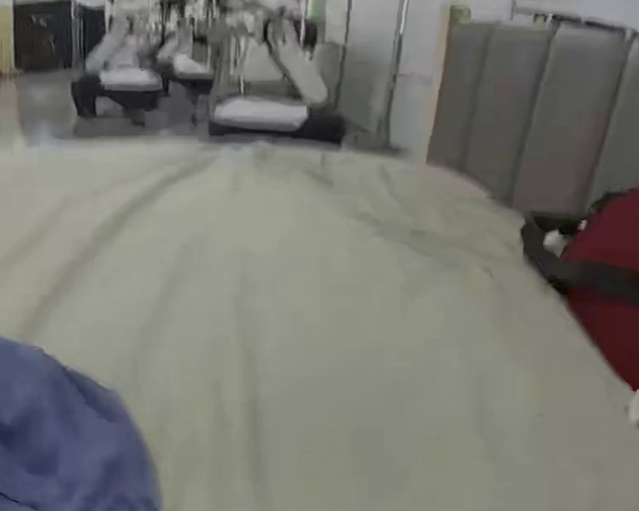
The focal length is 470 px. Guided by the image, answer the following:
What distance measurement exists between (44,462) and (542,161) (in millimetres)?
786

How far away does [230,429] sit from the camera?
0.261 metres

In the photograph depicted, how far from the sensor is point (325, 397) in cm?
30.6

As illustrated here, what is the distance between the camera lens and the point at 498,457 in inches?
11.25

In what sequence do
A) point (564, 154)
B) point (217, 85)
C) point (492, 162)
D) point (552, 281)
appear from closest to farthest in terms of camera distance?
point (552, 281) → point (564, 154) → point (492, 162) → point (217, 85)

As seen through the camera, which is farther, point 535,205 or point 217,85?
point 217,85

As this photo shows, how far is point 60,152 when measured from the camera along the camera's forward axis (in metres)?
0.775

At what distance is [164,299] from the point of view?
0.375 meters

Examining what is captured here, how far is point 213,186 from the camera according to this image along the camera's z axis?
67.2 centimetres

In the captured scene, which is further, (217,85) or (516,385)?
(217,85)

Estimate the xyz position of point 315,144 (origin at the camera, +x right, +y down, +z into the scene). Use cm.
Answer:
(-0.6, -56.4, 240.7)

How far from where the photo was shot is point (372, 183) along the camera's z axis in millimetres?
805

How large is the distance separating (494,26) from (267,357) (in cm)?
82.1

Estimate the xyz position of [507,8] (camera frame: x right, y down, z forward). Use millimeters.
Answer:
(1017, -1280, 2184)

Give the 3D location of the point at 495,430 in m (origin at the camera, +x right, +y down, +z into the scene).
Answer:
(0.130, 0.116, 0.309)

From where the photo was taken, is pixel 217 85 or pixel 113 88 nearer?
pixel 113 88

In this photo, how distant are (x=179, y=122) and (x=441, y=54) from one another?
8.787 ft

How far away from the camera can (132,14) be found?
317.3cm

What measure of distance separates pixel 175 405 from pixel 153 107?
357.6cm

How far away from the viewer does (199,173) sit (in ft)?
2.374

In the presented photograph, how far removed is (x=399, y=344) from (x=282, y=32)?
2259 mm

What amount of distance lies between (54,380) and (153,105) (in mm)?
3602

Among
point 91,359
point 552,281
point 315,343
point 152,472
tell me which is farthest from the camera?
point 552,281
